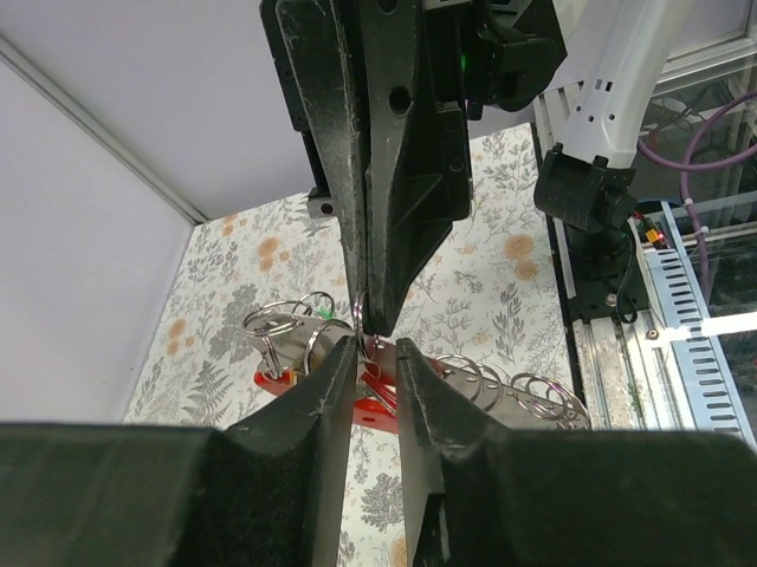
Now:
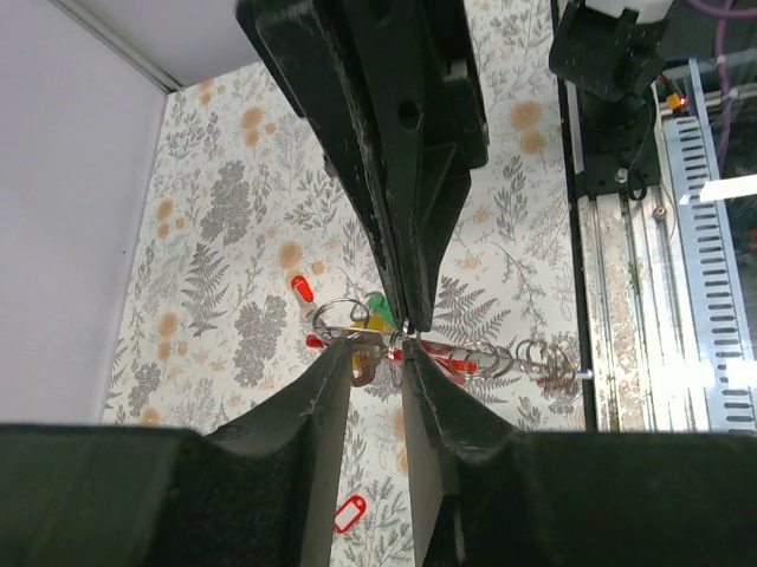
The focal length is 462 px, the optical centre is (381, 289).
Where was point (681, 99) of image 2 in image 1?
[659, 234]
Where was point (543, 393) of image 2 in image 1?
hidden
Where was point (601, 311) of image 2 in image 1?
hidden
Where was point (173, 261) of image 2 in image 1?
[178, 378]
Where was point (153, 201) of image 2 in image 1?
[167, 320]
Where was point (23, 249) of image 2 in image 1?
[34, 361]
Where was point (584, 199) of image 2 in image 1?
[579, 322]
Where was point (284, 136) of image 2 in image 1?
[296, 263]
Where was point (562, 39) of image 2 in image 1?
[544, 180]
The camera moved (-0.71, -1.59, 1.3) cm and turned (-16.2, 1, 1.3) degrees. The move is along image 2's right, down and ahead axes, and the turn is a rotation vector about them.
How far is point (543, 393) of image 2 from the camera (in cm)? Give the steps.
In image 1: hidden, so can't triangulate
Depth by eye ≈ 45.9 cm
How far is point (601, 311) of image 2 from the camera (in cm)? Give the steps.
In image 1: hidden, so can't triangulate
Depth by eye ≈ 45.8 cm
